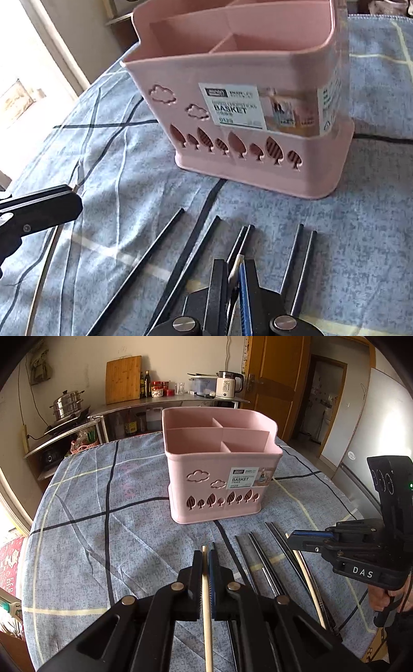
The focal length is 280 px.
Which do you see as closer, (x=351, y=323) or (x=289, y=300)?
(x=351, y=323)

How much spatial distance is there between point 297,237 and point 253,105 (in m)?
0.086

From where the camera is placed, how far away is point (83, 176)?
11.72 inches

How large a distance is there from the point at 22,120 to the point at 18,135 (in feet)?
1.619

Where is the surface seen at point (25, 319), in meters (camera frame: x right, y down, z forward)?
(-0.174, 0.133, 0.192)

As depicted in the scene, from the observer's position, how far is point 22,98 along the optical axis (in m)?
3.310

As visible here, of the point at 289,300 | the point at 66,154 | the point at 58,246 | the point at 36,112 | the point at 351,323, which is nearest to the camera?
the point at 351,323

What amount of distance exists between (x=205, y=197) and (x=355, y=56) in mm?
256

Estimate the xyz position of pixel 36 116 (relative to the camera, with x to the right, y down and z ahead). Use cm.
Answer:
(-207.3, -67.4, 290.9)

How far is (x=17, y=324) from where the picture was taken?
19.1cm

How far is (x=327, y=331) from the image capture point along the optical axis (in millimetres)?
122

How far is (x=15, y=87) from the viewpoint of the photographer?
317.2 cm

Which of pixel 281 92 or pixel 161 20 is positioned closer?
pixel 281 92

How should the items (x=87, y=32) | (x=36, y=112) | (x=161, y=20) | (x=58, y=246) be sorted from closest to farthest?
(x=161, y=20) → (x=58, y=246) → (x=87, y=32) → (x=36, y=112)

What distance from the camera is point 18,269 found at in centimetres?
23.9

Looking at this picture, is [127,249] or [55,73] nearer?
[127,249]

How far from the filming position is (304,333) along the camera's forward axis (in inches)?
2.62

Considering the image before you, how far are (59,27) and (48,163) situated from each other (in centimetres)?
109.9

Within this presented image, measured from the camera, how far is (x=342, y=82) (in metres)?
0.157

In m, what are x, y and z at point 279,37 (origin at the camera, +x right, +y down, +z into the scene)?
(0.043, -0.082, 0.156)

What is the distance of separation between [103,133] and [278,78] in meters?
0.279

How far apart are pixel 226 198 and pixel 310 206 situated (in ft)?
0.205

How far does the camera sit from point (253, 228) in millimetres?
183
